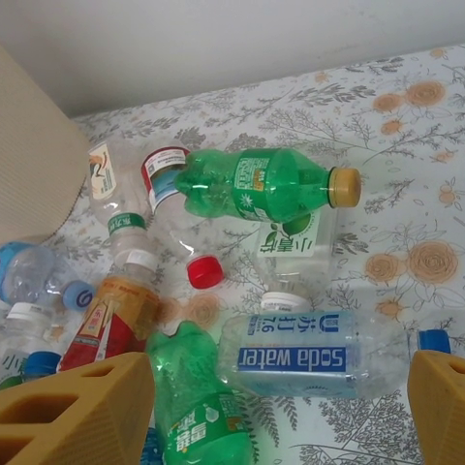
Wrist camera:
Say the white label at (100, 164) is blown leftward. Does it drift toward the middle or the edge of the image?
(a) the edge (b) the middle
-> a
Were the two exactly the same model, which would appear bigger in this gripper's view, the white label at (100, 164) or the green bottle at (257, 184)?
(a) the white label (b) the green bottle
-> b
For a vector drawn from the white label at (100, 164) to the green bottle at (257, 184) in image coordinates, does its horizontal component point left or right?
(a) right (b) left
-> a
